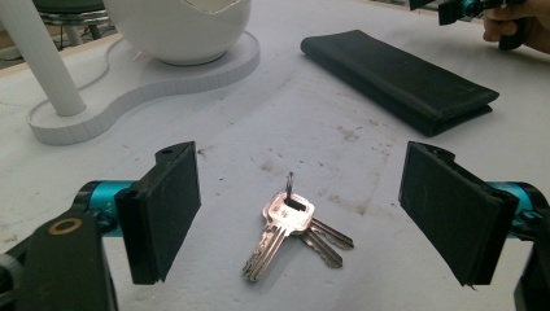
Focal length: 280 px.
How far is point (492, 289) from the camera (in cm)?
13.9
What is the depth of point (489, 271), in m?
0.073
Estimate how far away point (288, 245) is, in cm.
15.4
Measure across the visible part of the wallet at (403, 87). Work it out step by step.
True span ≈ 18.9 cm
Edge pixels: (303, 42), (471, 118)
Span in the image = √((471 - 303)² + (118 - 42)²) = 184 px
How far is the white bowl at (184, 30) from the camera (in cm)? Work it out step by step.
True span ≈ 11.3 cm
Edge pixels: (118, 32), (243, 32)
Span in the image = 243 - 118 = 125 px
Distance = focal length × true span / span in the image = 280 × 11.3 / 125 = 25.3 cm
